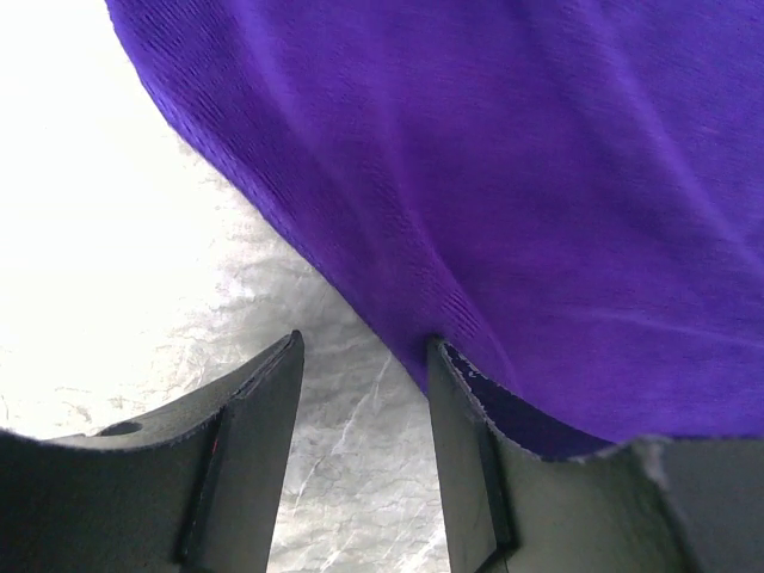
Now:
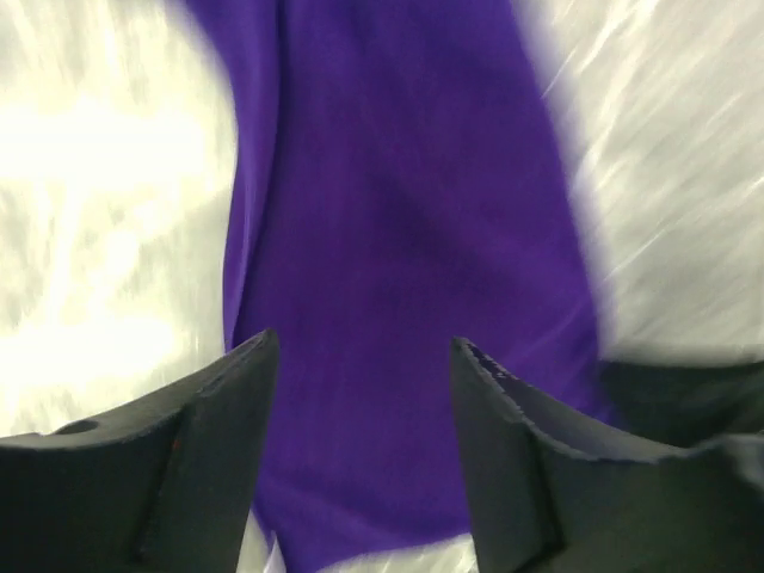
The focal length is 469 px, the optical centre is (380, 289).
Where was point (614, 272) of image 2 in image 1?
out of view
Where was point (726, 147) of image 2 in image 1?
out of view
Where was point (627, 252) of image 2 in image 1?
out of view
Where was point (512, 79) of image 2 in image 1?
out of view
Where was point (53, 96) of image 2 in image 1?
out of view
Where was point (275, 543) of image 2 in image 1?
out of view
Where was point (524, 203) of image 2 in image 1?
out of view
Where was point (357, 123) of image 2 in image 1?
out of view
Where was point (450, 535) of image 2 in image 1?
out of view
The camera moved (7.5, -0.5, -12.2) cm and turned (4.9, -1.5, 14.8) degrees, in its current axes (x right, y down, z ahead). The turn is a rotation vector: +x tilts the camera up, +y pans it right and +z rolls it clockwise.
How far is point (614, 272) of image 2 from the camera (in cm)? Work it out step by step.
Match in image 1: out of view, so can't triangulate
Estimated depth ≈ 33.9 cm
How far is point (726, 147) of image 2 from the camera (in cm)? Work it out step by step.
Match in image 1: out of view, so can't triangulate
Estimated depth ≈ 34.6 cm
